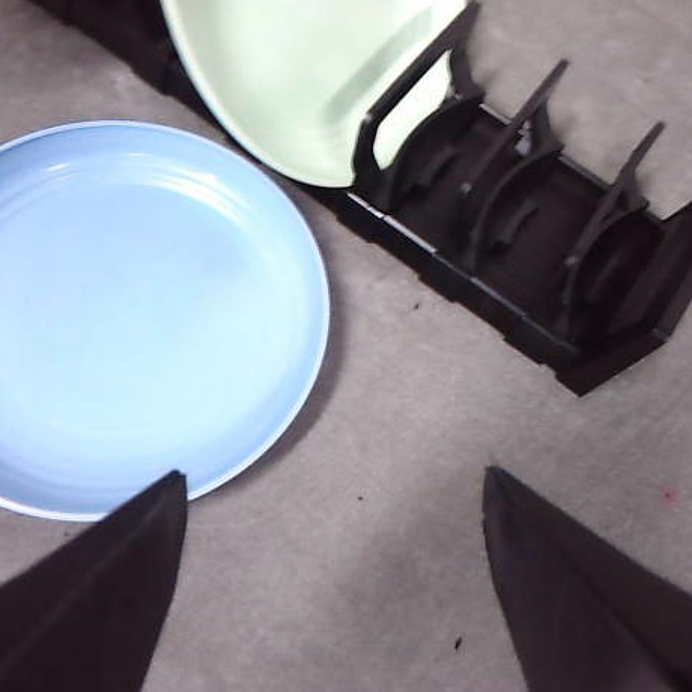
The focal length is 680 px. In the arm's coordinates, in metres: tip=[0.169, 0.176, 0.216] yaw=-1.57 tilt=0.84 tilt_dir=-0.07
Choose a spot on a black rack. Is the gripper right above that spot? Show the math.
Black rack: pixel (570, 224)
Where the gripper would land: (297, 594)
Error right in the image ≈ 0.149 m
Error up in the image ≈ 0.199 m
Image right, in the arm's axes = (cos(yaw), sin(yaw)) = (cos(-1.57), sin(-1.57)) = (0.001, -1.000)
Image up, in the arm's axes = (-sin(yaw), cos(yaw)) = (1.000, 0.001)
Move = error right × image right + error up × image up = 0.149 × (0.001, -1.000) + 0.199 × (1.000, 0.001) = (0.199, -0.149) m
Target = tip + move = (0.169, 0.176) + (0.199, -0.149) = (0.368, 0.027) m
Length of the move = √(0.199² + (-0.149)²) = 0.249 m
Lined up (within 0.02 m)? 0.249 ≥ 0.02, so no
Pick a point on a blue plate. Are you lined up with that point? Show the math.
Blue plate: pixel (103, 307)
Where the gripper would land: (297, 594)
Error right in the image ≈ -0.100 m
Error up in the image ≈ 0.128 m
Image right, in the arm's axes = (cos(yaw), sin(yaw)) = (cos(-1.57), sin(-1.57)) = (0.001, -1.000)
Image up, in the arm's axes = (-sin(yaw), cos(yaw)) = (1.000, 0.001)
Move = error right × image right + error up × image up = -0.100 × (0.001, -1.000) + 0.128 × (1.000, 0.001) = (0.128, 0.100) m
Target = tip + move = (0.169, 0.176) + (0.128, 0.100) = (0.297, 0.276) m
Length of the move = √(0.128² + 0.100²) = 0.162 m
Lined up (within 0.02 m)? 0.162 ≥ 0.02, so no
